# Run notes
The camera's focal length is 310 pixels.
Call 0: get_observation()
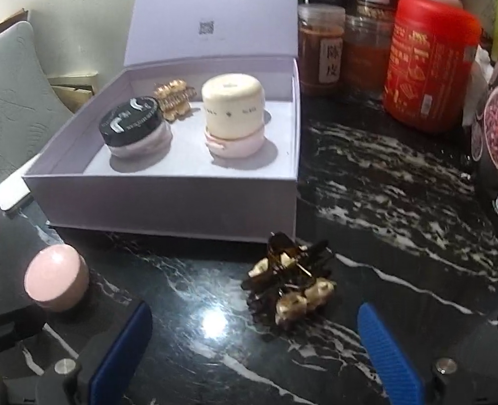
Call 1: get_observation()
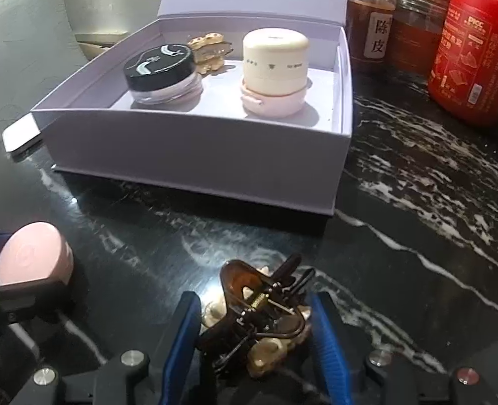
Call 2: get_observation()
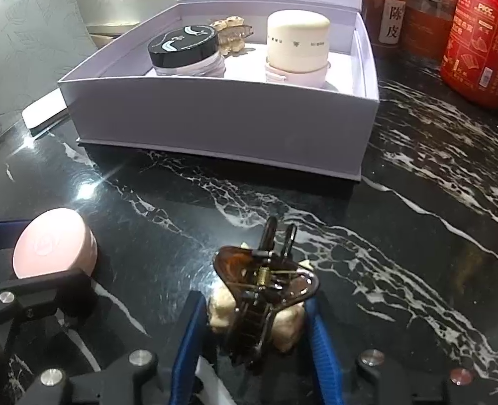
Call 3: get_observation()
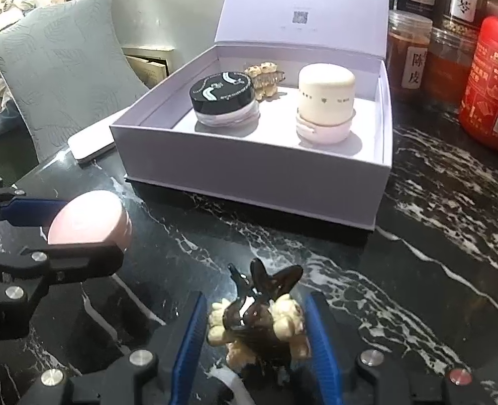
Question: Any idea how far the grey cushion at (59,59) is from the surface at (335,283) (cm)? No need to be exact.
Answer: 94

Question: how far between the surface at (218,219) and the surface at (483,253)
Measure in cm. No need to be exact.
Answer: 21

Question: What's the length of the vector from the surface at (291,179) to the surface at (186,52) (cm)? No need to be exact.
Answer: 82

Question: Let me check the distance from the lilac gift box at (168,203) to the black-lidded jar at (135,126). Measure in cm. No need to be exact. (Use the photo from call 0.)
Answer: 11

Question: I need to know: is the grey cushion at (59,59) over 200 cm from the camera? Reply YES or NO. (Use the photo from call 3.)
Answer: NO

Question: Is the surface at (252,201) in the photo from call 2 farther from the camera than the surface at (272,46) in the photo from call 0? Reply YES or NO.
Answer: NO

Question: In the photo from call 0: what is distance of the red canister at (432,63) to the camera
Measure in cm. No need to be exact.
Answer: 25

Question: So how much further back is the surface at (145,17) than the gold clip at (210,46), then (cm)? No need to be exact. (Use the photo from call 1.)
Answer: 41

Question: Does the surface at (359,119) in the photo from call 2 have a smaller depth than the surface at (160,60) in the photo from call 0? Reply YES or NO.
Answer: YES

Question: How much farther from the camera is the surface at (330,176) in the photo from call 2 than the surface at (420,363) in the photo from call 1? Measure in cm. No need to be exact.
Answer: 7

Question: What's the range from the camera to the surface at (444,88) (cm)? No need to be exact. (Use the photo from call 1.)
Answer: 27

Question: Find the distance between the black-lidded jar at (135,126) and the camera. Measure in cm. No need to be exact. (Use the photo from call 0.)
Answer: 27

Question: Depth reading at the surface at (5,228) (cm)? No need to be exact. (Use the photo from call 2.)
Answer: 13

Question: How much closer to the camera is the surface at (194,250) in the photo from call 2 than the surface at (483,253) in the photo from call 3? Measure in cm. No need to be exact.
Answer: 3

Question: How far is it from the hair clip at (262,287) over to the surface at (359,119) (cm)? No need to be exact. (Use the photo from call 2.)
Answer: 11

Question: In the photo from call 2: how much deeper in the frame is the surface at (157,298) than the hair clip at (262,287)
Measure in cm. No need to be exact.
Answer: 4

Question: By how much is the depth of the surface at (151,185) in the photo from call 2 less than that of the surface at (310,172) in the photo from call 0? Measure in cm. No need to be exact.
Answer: 8

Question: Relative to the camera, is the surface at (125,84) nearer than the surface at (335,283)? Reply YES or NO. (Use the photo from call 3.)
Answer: NO

